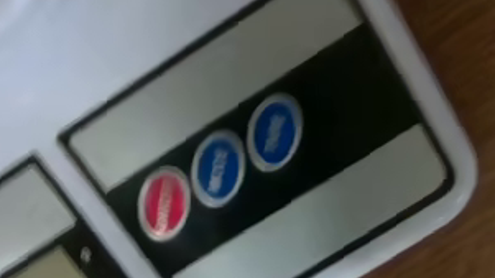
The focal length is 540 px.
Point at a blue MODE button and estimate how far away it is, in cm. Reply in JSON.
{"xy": [275, 129], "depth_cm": 11.2}
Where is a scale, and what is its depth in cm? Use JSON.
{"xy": [69, 213], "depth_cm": 11.6}
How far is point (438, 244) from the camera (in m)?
0.134
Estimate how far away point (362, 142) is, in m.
0.114
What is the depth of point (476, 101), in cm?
12.9
